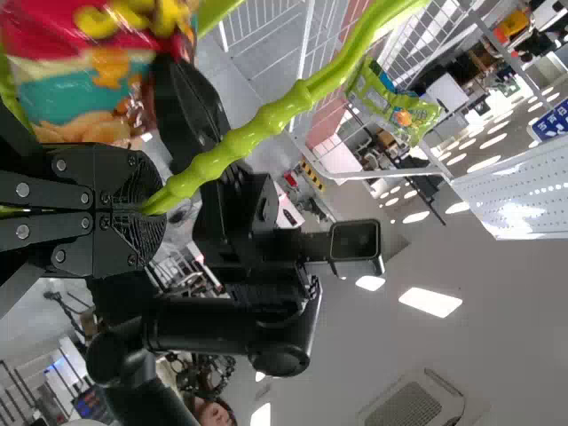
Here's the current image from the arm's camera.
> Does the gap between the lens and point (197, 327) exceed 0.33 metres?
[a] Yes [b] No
[a]
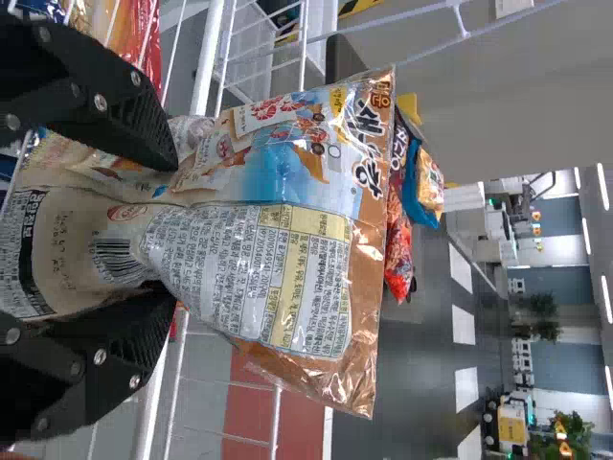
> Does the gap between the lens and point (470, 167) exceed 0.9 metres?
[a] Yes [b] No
[a]
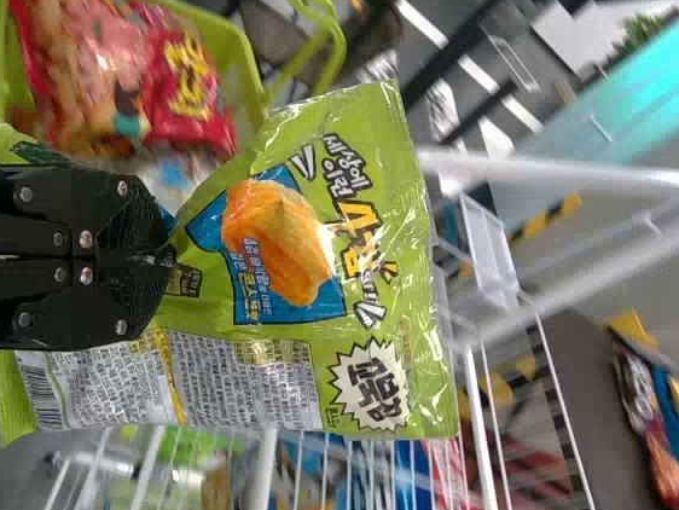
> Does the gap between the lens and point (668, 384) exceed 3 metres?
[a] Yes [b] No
[b]
